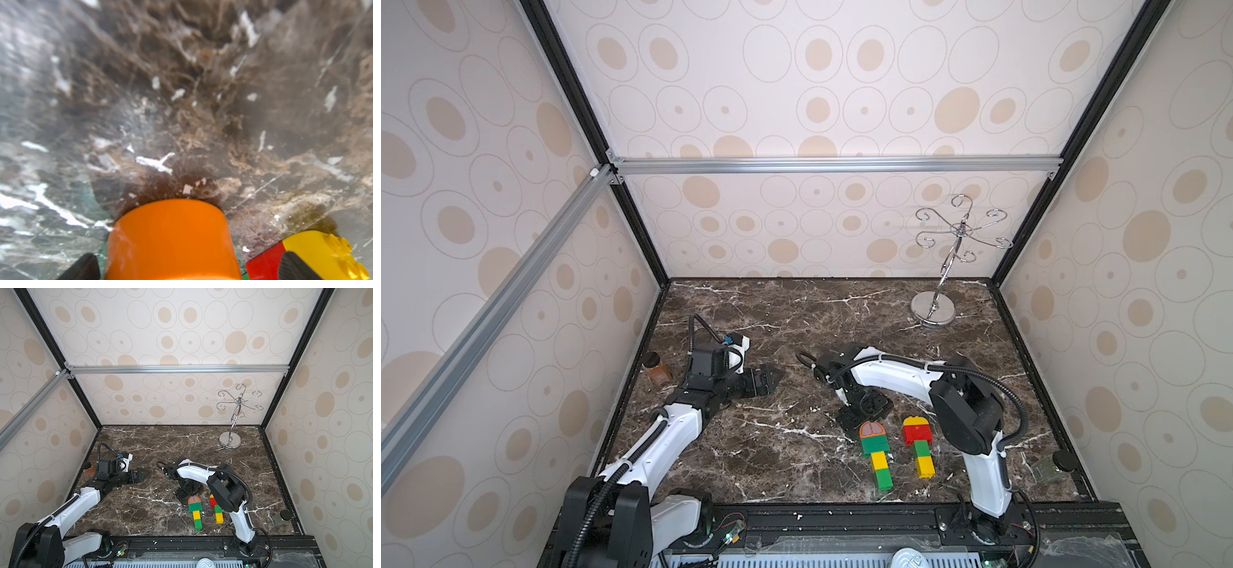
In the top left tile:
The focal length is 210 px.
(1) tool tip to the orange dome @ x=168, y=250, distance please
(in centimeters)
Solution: 1.9 cm
